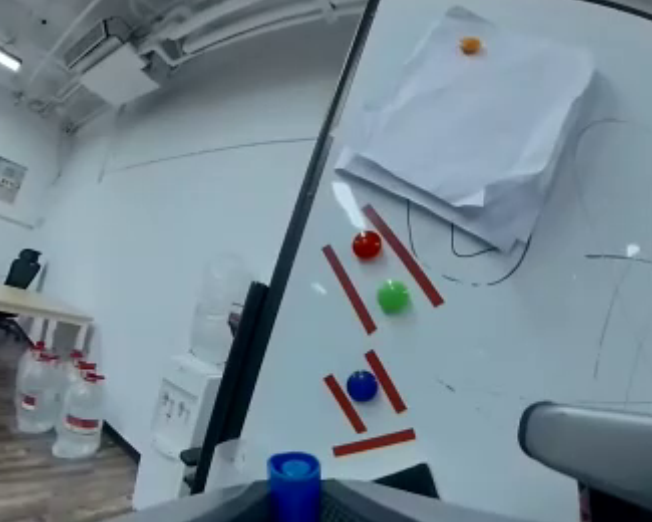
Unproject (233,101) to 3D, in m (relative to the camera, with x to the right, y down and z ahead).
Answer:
(-0.640, -1.195, 2.135)

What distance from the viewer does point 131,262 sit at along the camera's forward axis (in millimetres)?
1985

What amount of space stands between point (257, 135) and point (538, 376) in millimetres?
1987

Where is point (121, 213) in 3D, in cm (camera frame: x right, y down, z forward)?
(-169.3, -47.1, 227.0)

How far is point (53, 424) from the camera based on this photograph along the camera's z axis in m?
1.310

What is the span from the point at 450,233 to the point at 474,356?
0.118 metres

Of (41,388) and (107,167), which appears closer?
(41,388)

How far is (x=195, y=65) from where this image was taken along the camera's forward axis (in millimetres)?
2594

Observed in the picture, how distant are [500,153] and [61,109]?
5.072 m

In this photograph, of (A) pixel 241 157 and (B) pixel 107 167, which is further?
(B) pixel 107 167

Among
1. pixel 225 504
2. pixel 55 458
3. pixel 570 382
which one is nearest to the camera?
pixel 225 504

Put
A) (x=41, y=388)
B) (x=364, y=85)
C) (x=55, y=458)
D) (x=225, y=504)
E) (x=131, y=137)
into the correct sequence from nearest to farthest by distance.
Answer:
(x=225, y=504)
(x=364, y=85)
(x=55, y=458)
(x=41, y=388)
(x=131, y=137)

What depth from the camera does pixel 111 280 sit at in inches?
79.97

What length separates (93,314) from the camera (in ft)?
6.607

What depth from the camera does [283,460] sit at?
0.300 feet

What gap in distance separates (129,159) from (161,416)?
2440mm

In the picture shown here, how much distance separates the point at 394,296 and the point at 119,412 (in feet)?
7.090

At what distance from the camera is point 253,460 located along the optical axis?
0.267 m

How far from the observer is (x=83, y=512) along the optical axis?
80.9 centimetres

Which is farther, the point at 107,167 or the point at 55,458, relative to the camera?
the point at 107,167

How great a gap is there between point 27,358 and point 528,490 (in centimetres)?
244.1

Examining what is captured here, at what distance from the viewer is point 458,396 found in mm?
239

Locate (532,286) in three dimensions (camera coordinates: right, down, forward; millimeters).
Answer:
(187, 15, 253)
